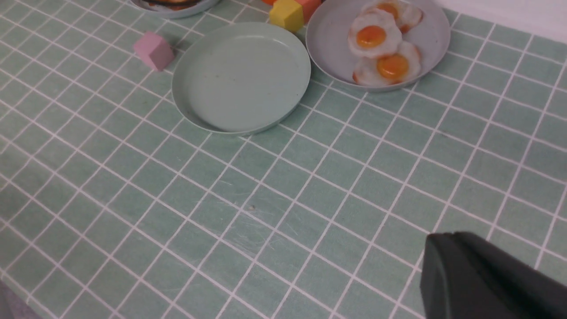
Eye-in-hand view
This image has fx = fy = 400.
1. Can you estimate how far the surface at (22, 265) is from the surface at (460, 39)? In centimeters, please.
approx. 62.2 cm
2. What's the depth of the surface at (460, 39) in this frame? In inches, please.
approx. 21.6 in
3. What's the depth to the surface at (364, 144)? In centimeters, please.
approx. 48.9 cm
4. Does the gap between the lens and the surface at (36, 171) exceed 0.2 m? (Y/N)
Y
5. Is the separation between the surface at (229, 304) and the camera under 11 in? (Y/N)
N
